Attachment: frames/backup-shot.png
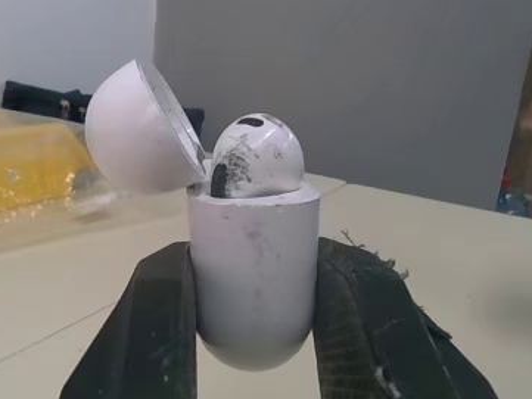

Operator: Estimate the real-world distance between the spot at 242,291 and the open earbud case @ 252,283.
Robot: 2 millimetres.
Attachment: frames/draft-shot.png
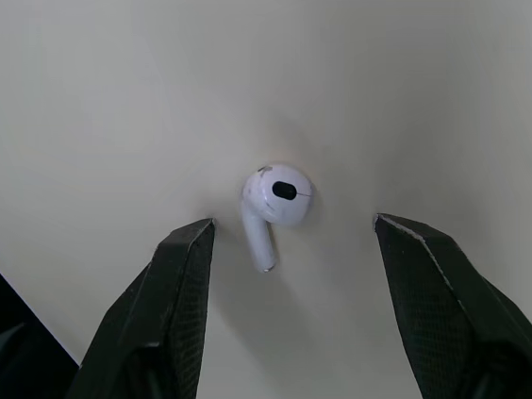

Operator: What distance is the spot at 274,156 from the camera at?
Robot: 96 millimetres.
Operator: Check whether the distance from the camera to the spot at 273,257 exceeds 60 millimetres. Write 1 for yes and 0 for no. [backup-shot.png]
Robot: 1
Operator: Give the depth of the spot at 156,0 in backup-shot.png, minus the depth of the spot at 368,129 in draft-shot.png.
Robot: 854 millimetres.
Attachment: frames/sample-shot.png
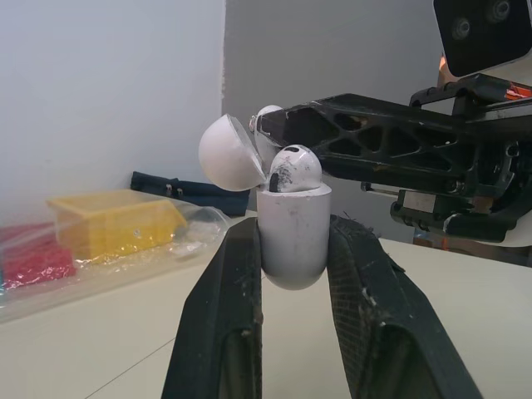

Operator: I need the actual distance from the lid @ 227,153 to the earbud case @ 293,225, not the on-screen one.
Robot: 24 millimetres.
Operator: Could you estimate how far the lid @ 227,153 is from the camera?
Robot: 80 millimetres.
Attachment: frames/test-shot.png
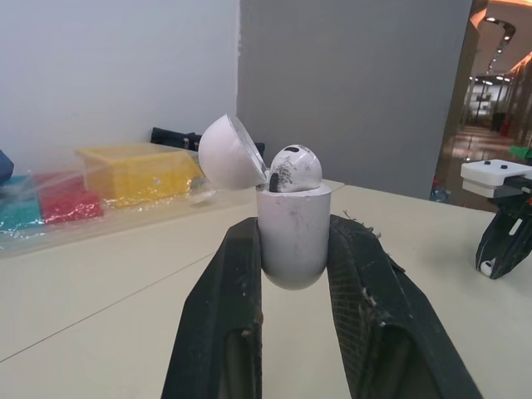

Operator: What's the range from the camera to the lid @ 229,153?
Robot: 82 millimetres.
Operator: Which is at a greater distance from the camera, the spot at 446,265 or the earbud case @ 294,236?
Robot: The spot at 446,265.
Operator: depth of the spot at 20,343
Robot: 228 millimetres.
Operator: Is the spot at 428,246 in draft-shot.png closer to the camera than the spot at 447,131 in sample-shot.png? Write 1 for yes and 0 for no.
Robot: 1
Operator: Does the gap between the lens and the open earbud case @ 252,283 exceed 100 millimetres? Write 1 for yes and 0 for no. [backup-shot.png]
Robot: 0
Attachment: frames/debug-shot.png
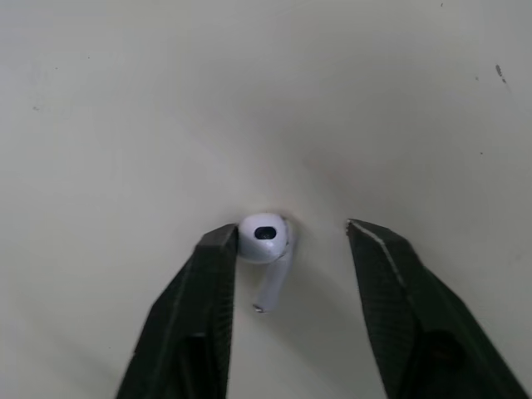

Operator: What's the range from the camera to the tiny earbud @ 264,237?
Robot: 100 millimetres.
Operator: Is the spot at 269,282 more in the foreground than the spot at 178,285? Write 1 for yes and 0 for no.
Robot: 0
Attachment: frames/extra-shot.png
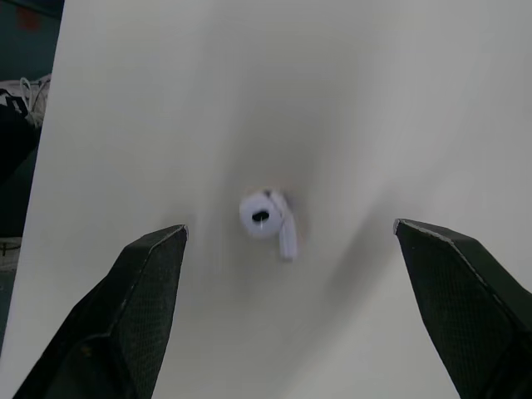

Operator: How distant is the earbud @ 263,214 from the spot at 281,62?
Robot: 53 millimetres.
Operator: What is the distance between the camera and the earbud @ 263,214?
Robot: 121 millimetres.
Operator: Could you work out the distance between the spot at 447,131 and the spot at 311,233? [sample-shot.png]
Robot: 61 millimetres.
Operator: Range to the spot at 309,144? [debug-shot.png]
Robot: 104 millimetres.
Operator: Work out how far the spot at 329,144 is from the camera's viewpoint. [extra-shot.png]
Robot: 113 millimetres.
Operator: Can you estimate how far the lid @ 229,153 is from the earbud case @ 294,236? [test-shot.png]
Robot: 27 millimetres.
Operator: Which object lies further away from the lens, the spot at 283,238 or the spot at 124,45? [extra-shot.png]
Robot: The spot at 283,238.
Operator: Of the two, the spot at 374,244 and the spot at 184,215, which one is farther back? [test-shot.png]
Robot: The spot at 184,215.
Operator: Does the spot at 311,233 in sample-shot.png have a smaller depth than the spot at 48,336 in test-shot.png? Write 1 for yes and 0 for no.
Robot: 1
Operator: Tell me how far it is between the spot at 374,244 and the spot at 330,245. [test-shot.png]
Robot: 13 millimetres.
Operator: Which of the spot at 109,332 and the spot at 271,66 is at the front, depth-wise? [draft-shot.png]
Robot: The spot at 109,332.
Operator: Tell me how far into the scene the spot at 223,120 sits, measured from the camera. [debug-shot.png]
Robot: 103 millimetres.
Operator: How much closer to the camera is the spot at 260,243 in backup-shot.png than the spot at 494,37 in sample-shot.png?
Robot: 34 millimetres.
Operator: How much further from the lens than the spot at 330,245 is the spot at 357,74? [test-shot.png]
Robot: 720 millimetres.
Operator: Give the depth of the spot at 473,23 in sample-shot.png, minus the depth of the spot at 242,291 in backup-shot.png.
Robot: 34 millimetres.
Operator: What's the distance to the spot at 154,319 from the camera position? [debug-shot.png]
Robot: 64 millimetres.
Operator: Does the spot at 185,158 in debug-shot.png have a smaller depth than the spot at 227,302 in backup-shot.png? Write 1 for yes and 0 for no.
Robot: 0
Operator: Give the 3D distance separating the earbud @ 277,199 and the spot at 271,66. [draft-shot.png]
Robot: 33 millimetres.
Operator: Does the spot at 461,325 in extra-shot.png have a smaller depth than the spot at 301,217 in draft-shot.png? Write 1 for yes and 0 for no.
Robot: 1
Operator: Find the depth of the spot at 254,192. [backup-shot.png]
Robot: 84 millimetres.
